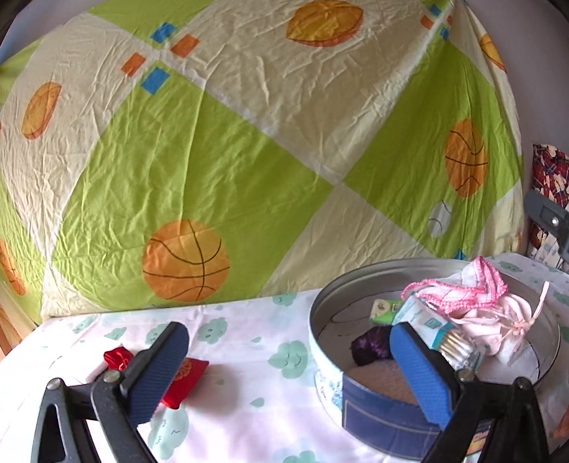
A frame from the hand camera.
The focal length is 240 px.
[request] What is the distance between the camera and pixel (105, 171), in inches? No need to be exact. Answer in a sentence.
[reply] From where the picture was taken, pixel (105, 171) is about 12 in away.
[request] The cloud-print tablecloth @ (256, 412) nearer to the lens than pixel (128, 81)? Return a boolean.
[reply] true
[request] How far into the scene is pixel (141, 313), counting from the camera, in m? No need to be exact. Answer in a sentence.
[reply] In this image, the depth of pixel (141, 313) is roughly 0.37 m.
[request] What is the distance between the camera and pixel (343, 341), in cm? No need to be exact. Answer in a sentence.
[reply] From the lens, pixel (343, 341) is about 25 cm away.
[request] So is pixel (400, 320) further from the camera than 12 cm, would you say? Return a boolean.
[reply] true
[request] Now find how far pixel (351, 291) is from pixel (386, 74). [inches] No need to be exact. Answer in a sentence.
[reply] The vector from pixel (386, 74) to pixel (351, 291) has a length of 14 in.
